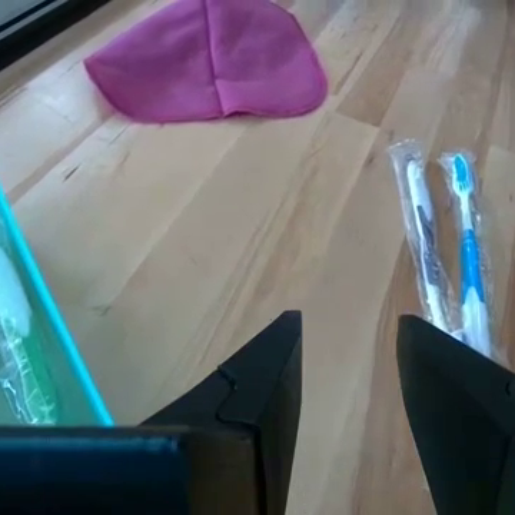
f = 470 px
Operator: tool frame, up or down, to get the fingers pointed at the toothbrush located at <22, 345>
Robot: down
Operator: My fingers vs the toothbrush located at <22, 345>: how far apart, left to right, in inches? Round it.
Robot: 6 inches left
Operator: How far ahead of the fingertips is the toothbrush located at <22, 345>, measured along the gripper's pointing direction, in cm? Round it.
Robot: 9 centimeters
